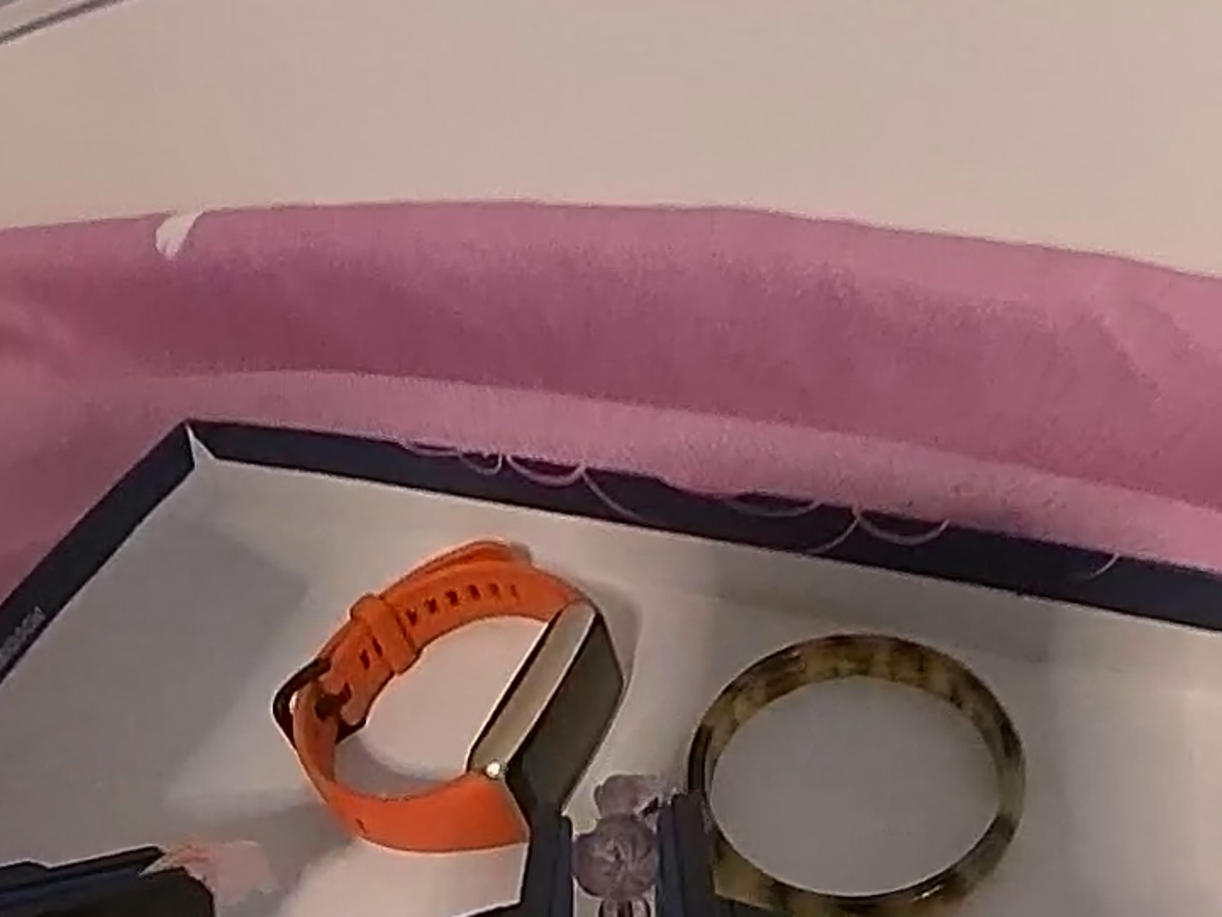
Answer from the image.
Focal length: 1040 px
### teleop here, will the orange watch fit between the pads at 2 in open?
nope

